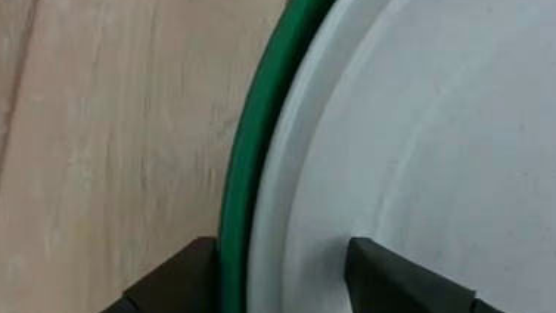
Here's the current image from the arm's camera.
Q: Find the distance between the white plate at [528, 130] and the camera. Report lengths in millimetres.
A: 122mm.
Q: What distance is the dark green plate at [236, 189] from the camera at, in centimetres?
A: 9.9cm.
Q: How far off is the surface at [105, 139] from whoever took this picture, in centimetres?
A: 13.3cm.
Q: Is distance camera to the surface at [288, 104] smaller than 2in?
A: No.
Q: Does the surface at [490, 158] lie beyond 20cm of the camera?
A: No.
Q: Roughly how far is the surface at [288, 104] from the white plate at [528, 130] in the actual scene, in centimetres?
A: 6.3cm.
